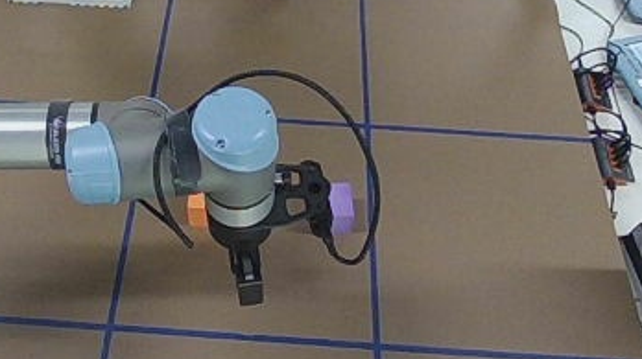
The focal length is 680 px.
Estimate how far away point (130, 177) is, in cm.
60.9
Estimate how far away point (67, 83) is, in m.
1.285
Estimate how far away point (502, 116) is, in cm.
125.0
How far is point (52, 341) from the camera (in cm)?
100.8
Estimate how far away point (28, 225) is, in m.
1.117
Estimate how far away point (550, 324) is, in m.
1.024
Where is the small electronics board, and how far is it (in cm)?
(609, 135), 130.0 cm
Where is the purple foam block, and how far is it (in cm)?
(344, 221), 108.1 cm
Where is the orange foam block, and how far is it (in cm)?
(198, 220), 109.9 cm
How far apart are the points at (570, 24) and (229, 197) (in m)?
1.188
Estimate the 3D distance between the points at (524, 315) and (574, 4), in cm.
85.4
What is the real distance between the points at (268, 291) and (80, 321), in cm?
28.8
